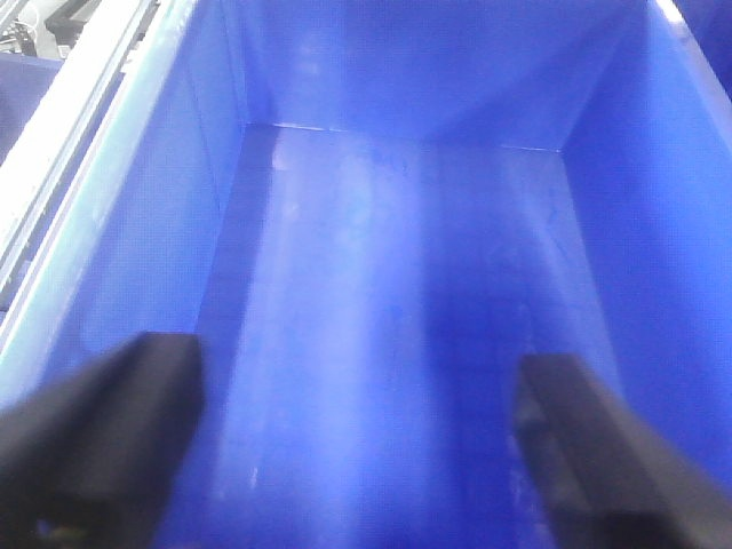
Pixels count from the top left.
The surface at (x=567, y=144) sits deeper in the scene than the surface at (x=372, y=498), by 19.1 cm.
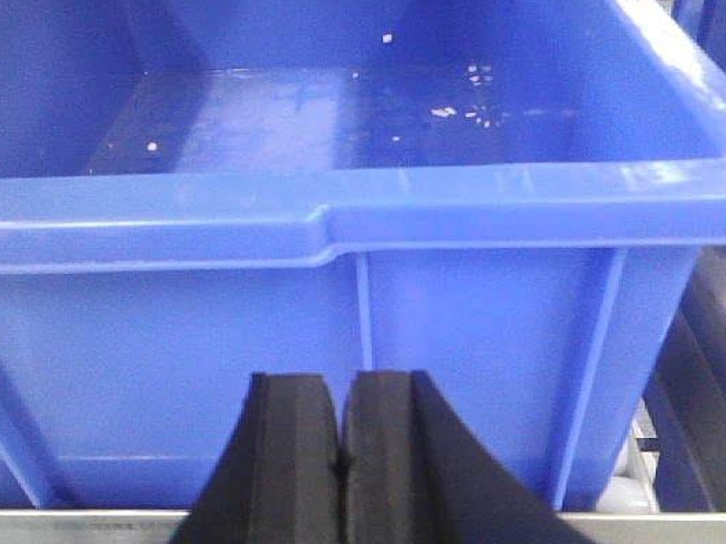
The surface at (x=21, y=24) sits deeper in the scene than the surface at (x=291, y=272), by 23.0 cm.
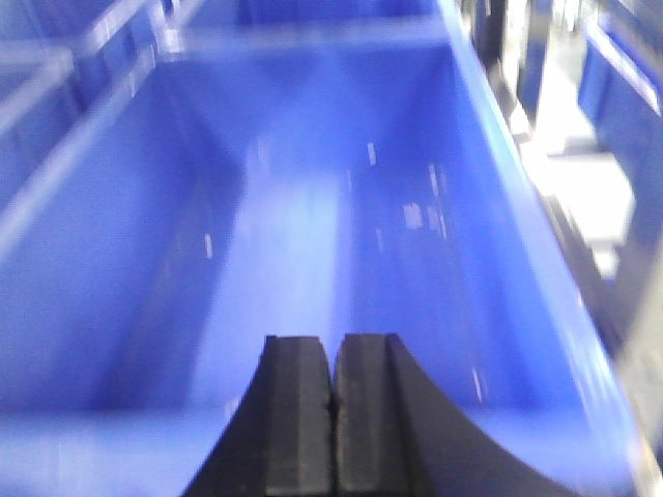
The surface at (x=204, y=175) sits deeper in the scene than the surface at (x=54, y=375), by 29.2 cm.
